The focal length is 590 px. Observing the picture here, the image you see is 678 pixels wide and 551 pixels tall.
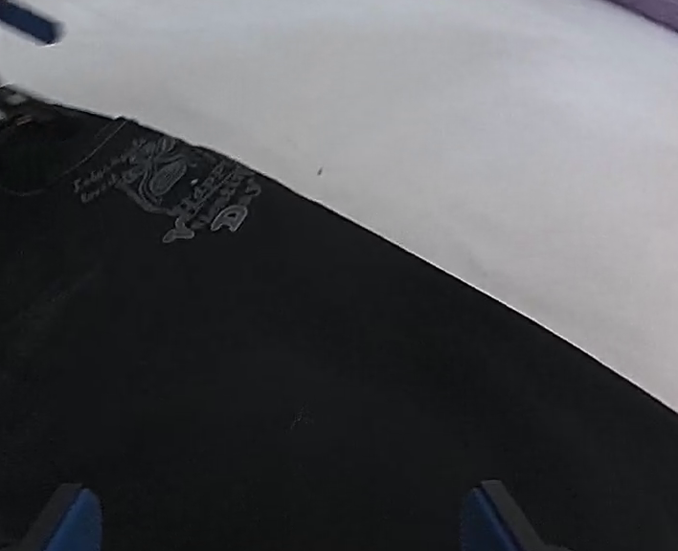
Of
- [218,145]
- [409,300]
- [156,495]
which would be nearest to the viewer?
[156,495]

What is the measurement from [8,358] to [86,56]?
1.184 feet

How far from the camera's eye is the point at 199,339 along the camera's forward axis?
23.6 centimetres

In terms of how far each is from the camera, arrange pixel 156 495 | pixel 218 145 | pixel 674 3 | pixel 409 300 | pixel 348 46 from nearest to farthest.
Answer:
1. pixel 156 495
2. pixel 409 300
3. pixel 218 145
4. pixel 348 46
5. pixel 674 3

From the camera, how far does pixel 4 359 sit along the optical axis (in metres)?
0.227

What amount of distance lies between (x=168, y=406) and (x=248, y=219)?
11.2cm

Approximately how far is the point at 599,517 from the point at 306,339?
134mm

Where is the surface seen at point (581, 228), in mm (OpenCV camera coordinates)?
(154, -32, 352)

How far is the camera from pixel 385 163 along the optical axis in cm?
37.8

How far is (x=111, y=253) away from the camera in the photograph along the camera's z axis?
10.78 inches

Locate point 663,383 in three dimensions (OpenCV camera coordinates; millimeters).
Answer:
(171, 51, 271)

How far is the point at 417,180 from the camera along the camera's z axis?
367 mm

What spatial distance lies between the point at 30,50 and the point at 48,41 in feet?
0.766

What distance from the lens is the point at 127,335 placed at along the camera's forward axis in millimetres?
238

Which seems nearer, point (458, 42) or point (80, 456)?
point (80, 456)

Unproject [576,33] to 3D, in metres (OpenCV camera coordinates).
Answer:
(0.285, -0.291, 0.619)

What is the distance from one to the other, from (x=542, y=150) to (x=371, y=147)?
130mm

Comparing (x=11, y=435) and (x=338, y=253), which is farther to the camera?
(x=338, y=253)

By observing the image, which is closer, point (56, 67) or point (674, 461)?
point (674, 461)

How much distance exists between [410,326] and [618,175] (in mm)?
258

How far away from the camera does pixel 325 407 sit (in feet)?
0.705

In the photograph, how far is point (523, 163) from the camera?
397 mm

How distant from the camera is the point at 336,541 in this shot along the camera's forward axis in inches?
6.99
